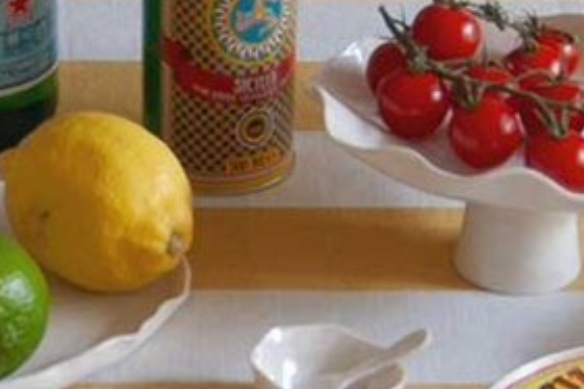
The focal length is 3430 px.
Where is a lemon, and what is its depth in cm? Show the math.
Pixel: (98, 200)
Edges: (11, 148), (183, 254)
Apparent size = √((183 - 11)² + (254 - 148)²) = 202 px
Real size ≈ 8.2 cm
Distance from the camera = focal length × real size / apparent size = 3430 × 8.2 / 202 = 139.2 cm
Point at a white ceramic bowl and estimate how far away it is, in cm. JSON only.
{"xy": [528, 198], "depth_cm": 135.6}
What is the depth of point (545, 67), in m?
1.42
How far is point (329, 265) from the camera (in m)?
1.43
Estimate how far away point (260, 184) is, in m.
1.49
